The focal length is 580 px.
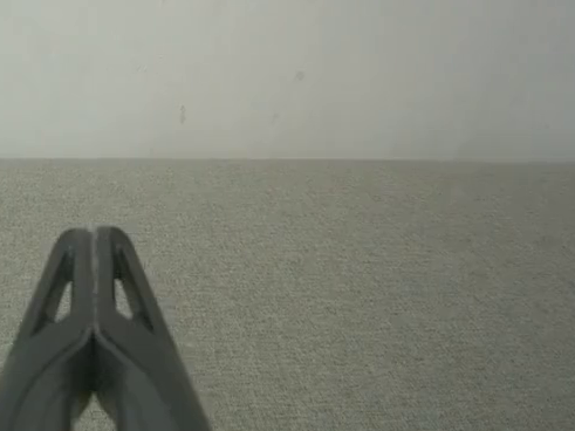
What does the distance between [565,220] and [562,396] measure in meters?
0.206

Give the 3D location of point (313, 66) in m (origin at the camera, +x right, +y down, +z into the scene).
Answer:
(0.026, -0.159, 0.645)

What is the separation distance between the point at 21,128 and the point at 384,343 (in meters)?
0.436

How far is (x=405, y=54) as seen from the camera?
0.672 meters

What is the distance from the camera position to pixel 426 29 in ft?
2.178

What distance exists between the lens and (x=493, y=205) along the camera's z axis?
503 mm

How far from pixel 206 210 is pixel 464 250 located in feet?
0.548

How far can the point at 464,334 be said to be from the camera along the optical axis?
34.6cm

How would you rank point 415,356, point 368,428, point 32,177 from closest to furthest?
point 368,428 → point 415,356 → point 32,177

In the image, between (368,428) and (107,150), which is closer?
(368,428)

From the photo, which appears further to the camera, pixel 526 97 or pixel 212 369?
pixel 526 97

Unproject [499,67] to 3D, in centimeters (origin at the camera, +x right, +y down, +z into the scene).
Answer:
(22.5, -16.5, 71.8)

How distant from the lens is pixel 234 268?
0.352 metres

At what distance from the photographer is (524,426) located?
303mm

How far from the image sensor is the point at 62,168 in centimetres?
44.6

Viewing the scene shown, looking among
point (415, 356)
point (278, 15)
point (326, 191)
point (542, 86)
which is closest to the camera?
point (415, 356)

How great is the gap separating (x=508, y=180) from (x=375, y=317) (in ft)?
0.892

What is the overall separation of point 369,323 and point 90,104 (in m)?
0.388

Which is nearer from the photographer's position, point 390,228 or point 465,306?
point 465,306

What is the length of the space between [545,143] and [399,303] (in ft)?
1.705

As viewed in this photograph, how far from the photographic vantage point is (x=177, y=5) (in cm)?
55.9

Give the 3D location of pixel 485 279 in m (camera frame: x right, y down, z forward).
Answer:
(0.112, 0.037, 0.399)

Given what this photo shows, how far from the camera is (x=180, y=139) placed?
642 millimetres
